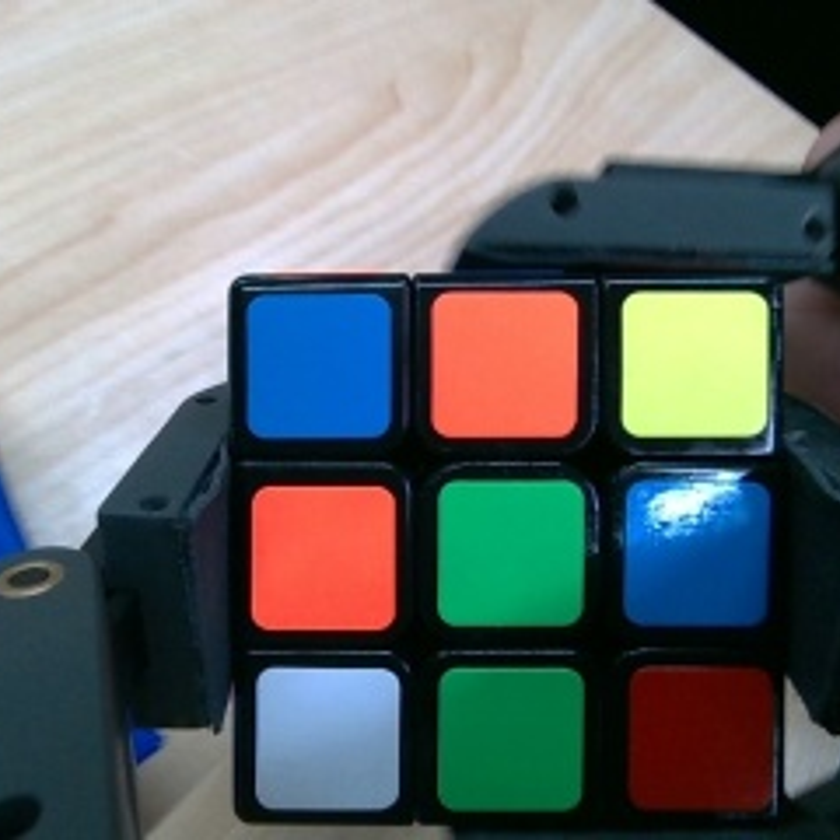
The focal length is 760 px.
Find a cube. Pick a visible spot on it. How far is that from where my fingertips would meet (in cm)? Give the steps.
Where the fingertips would meet: at (476, 433), depth ≈ 11.2 cm
Cube: at (509, 547), depth ≈ 8.2 cm
Ahead = object depth - fingertip depth = 8.2 - 11.2 = -3.0 cm
Right of the fingertips ≈ 0.1 cm
Down from the fingertips ≈ 1.2 cm
Straight-line distance = √(ahead² + right² + down²) = √((-3.0)² + 0.1² + 1.2²) = 3.2 cm
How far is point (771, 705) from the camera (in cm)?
8.0
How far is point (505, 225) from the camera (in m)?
0.116
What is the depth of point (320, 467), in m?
0.083
